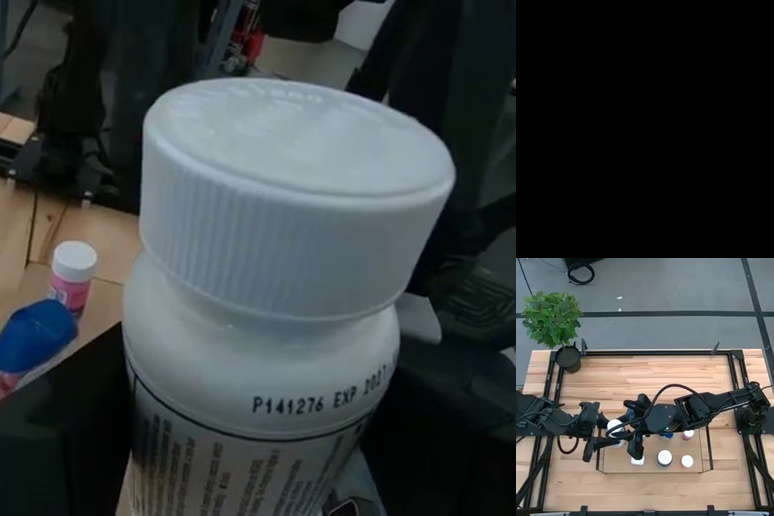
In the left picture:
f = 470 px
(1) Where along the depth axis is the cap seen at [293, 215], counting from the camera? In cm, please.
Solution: About 5.7 centimetres
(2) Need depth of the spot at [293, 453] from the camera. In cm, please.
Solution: About 7.5 centimetres
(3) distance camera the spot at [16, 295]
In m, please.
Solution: About 0.493 metres
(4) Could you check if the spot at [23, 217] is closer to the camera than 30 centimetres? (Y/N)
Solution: N
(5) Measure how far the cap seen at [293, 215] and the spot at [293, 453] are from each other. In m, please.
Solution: About 0.040 metres
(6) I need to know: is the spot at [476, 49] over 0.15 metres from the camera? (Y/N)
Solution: N
